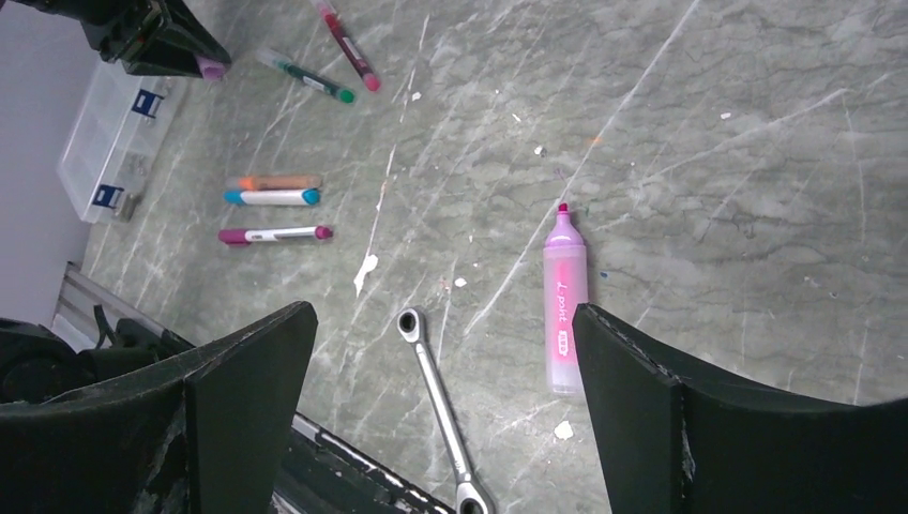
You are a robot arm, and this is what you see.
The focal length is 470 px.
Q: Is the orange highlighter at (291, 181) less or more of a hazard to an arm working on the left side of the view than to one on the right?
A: More.
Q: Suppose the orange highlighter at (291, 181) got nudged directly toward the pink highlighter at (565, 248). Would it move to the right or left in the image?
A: Right.
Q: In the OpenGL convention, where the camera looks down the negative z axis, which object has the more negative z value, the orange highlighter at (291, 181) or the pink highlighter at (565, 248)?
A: The orange highlighter.
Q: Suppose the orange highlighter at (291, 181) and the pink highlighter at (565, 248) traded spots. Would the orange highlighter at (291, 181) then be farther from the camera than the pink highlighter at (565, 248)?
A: No.
